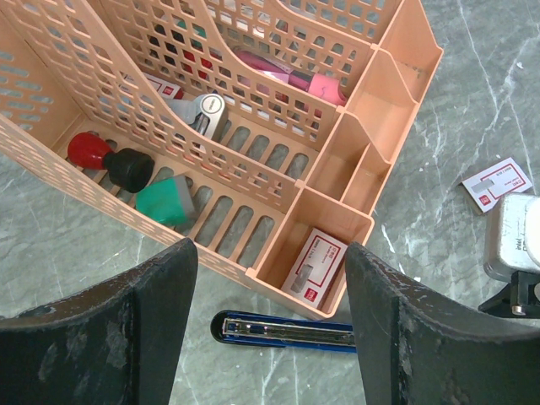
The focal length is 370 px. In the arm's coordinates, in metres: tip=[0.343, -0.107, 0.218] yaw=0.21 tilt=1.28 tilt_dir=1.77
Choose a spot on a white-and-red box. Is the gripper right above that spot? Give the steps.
White-and-red box: at (307, 284)
Going straight down, the gripper lands at: (270, 296)
Offset right in the picture ≈ 0.034 m
Offset up in the picture ≈ 0.019 m
Picture right, in the arm's axes = (cos(yaw), sin(yaw)) = (cos(0.21), sin(0.21)) = (0.978, 0.208)
Picture up, in the arm's axes = (-sin(yaw), cos(yaw)) = (-0.208, 0.978)
Move = offset right × picture right + offset up × picture up = 0.034 × (0.978, 0.208) + 0.019 × (-0.208, 0.978) = (0.029, 0.026) m
Target = tip + move = (0.343, -0.107) + (0.029, 0.026) = (0.372, -0.081) m
Length of the move = √(0.029² + 0.026²) = 0.039 m
Lined up (within 0.02 m)? 0.039 ≥ 0.02, so no
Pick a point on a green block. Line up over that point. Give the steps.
Green block: at (165, 204)
Going straight down, the gripper lands at: (270, 296)
Offset right in the picture ≈ -0.102 m
Offset up in the picture ≈ 0.089 m
Picture right, in the arm's axes = (cos(yaw), sin(yaw)) = (cos(0.21), sin(0.21)) = (0.978, 0.208)
Picture up, in the arm's axes = (-sin(yaw), cos(yaw)) = (-0.208, 0.978)
Move = offset right × picture right + offset up × picture up = -0.102 × (0.978, 0.208) + 0.089 × (-0.208, 0.978) = (-0.118, 0.066) m
Target = tip + move = (0.343, -0.107) + (-0.118, 0.066) = (0.225, -0.041) m
Length of the move = √((-0.118)² + 0.066²) = 0.135 m
Lined up before moving (within 0.02 m)? 0.135 ≥ 0.02, so no
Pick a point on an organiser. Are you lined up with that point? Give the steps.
Organiser: at (36, 79)
Going straight down, the gripper lands at: (270, 296)
Offset right in the picture ≈ -0.212 m
Offset up in the picture ≈ 0.180 m
Picture right, in the arm's axes = (cos(yaw), sin(yaw)) = (cos(0.21), sin(0.21)) = (0.978, 0.208)
Picture up, in the arm's axes = (-sin(yaw), cos(yaw)) = (-0.208, 0.978)
Move = offset right × picture right + offset up × picture up = -0.212 × (0.978, 0.208) + 0.180 × (-0.208, 0.978) = (-0.245, 0.132) m
Target = tip + move = (0.343, -0.107) + (-0.245, 0.132) = (0.098, 0.025) m
Length of the move = √((-0.245)² + 0.132²) = 0.278 m
Lined up (within 0.02 m)? 0.278 ≥ 0.02, so no
